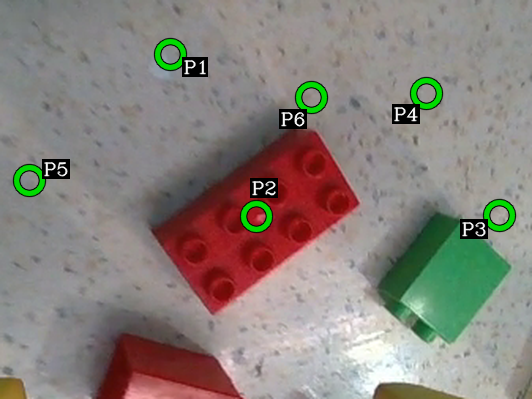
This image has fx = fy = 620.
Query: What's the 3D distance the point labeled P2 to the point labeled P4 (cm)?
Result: 8.6 cm
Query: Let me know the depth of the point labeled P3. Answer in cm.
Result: 26.1 cm
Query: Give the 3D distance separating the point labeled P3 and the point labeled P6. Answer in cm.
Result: 9.6 cm
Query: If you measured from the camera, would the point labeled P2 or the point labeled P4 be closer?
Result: the point labeled P2
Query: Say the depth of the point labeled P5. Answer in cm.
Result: 19.5 cm
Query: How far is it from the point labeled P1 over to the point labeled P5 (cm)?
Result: 6.3 cm
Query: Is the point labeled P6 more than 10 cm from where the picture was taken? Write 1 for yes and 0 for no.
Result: 1
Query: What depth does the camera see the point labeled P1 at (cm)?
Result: 20.4 cm
